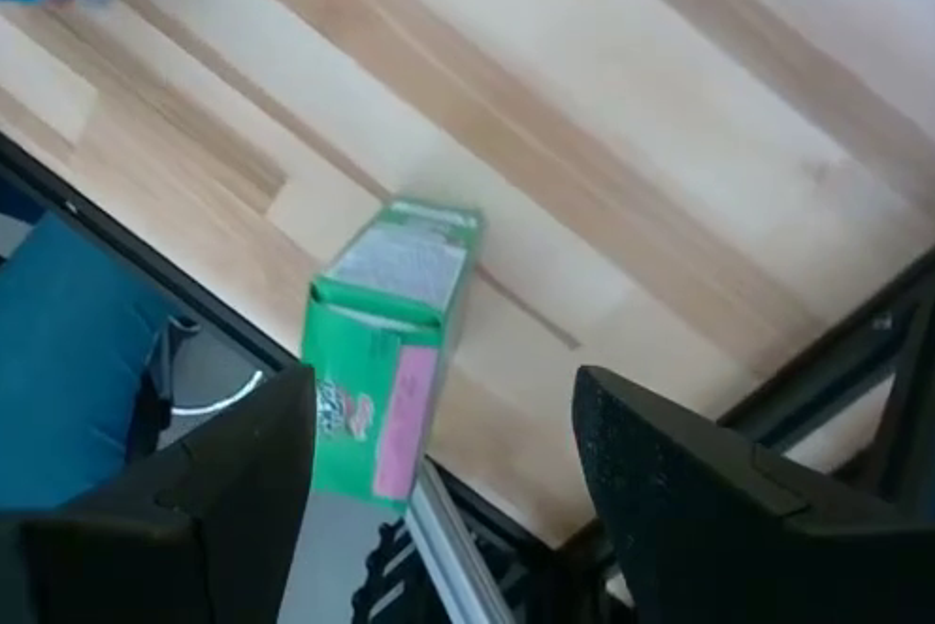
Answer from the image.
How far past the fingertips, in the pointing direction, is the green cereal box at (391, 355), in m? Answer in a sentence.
The remaining forward travel before the fingers are even with the green cereal box at (391, 355) is 0.066 m.
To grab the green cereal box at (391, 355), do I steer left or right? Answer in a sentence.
Horizontally, the green cereal box at (391, 355) is offset from the gripper to the left.
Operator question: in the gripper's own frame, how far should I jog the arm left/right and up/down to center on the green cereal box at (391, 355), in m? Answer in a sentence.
Move the gripper 0.011 m to the left and 0.026 m down.
